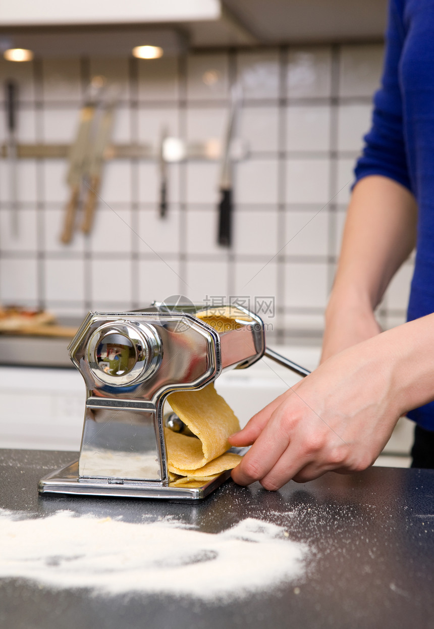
closer one? the surface at (18,425) / the surface at (416,121)
Answer:
surface at (416,121)
closer one? the pasta machine roller at (142,393) / the knife at (227,173)
Answer:
pasta machine roller
closer one? the surface at (35,139) / the pasta dough sheet at (204,421)
Answer:
pasta dough sheet at (204,421)
How far does the camera sit from the surface at (149,169) (m)?
Answer:
1.89
